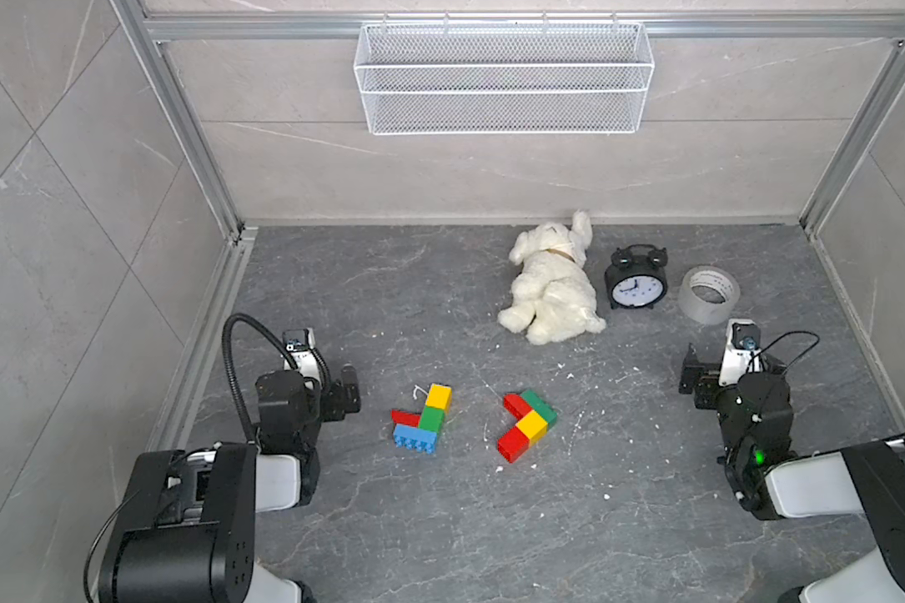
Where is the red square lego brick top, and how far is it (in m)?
(514, 443), 0.913 m
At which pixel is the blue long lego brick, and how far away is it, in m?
(409, 436), 0.915 m
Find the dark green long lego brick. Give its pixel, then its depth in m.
(536, 404), 0.947 m
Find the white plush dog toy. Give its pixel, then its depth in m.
(553, 302), 0.988 m
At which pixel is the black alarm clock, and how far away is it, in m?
(636, 276), 1.037 m
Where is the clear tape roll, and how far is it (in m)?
(708, 294), 1.113 m
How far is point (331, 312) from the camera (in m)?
1.094
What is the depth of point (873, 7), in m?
0.931
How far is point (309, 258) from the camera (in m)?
1.186
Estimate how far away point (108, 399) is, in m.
0.893
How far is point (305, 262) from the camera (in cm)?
117.1
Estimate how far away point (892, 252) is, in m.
1.057
